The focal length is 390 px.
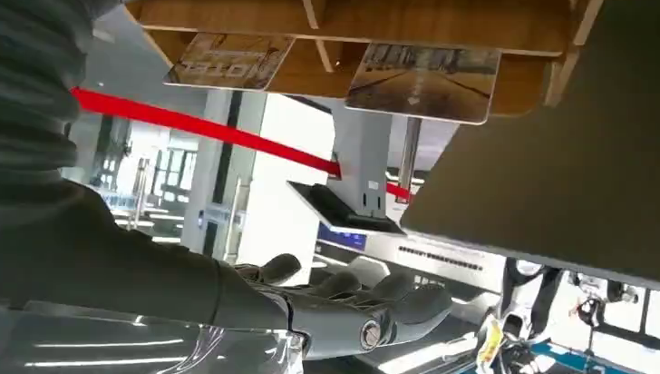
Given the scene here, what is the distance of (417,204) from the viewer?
20.5 cm

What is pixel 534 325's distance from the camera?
1.734 metres

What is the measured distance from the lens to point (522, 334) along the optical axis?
5.516 ft

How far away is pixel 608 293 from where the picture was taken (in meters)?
3.538

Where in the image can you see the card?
(423,82)
